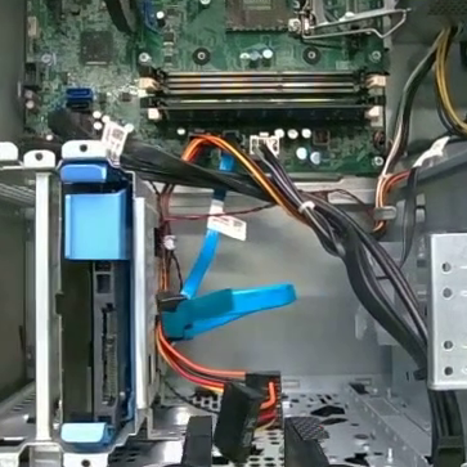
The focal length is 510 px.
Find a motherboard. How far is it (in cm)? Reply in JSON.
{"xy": [171, 32], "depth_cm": 34.7}
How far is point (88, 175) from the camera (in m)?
0.20
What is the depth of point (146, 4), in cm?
33.5
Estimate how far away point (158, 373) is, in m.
0.27
